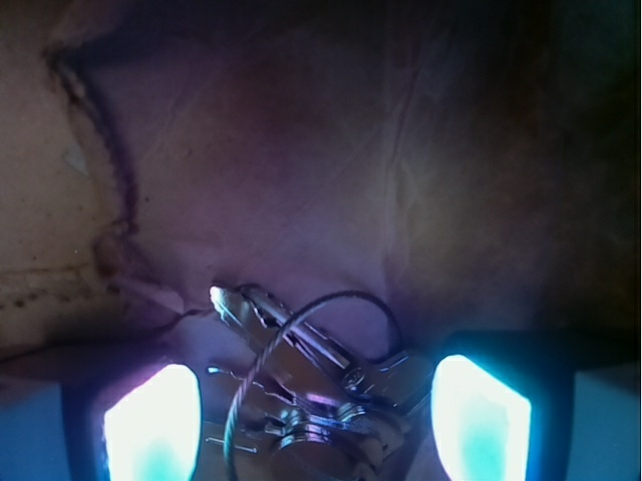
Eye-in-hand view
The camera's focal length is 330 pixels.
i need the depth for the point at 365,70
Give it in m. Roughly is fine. About 0.06 m.
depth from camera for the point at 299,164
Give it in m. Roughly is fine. About 0.06 m.
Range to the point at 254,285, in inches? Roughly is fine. About 3 in.
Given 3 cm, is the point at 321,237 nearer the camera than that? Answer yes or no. No.
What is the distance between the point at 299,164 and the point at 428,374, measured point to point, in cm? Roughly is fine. About 6 cm.
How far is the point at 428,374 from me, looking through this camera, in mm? About 79 mm.
